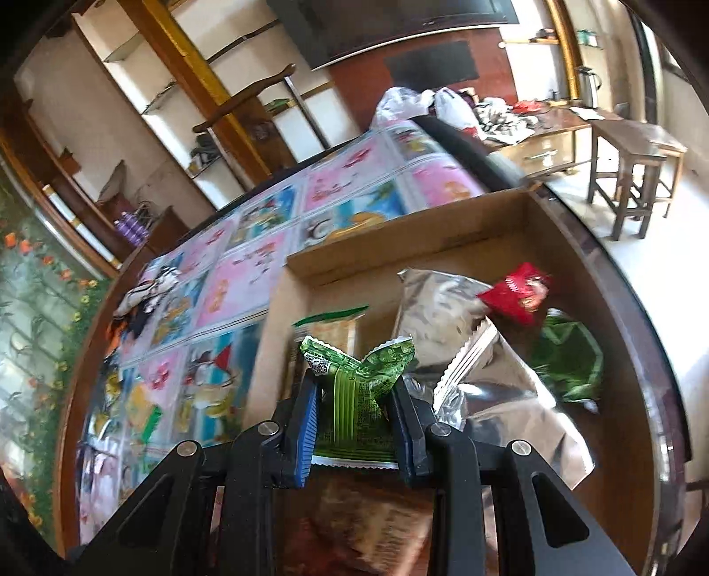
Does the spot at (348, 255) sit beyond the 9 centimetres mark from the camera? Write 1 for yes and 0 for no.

1

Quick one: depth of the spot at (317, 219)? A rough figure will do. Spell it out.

thirty-two centimetres

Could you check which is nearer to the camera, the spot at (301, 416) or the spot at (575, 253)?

the spot at (301, 416)

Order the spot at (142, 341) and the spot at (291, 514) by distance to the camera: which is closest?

the spot at (291, 514)

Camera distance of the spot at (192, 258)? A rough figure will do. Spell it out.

forty-six centimetres

